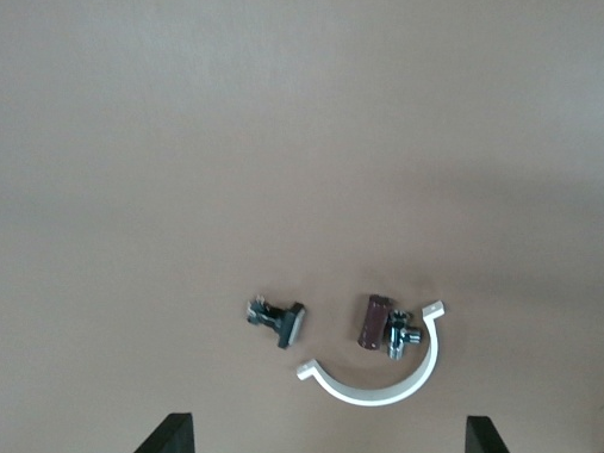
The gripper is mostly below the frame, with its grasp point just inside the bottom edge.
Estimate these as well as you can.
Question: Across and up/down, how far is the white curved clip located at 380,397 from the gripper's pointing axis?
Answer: right by 1 in; down by 6 in

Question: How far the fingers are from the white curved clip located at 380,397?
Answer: 17 in

